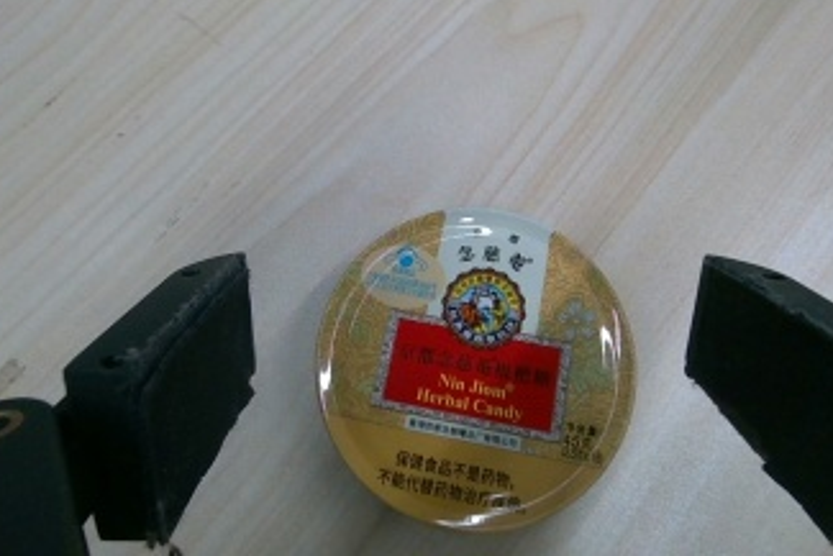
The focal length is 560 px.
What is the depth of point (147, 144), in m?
0.164
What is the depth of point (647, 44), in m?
0.169
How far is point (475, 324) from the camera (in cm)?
12.3
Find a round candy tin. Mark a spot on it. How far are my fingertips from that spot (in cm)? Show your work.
Where the fingertips would meet: pixel (473, 280), depth ≈ 11.2 cm
Round candy tin: pixel (478, 344), depth ≈ 12.2 cm
Ahead = object depth − fingertip depth = 12.2 − 11.2 = 1.0 cm
Right of the fingertips ≈ 0.2 cm
Down from the fingertips ≈ 1.5 cm
Total distance = √(ahead² + right² + down²) = √(1.0² + 0.2² + 1.5²) = 1.8 cm
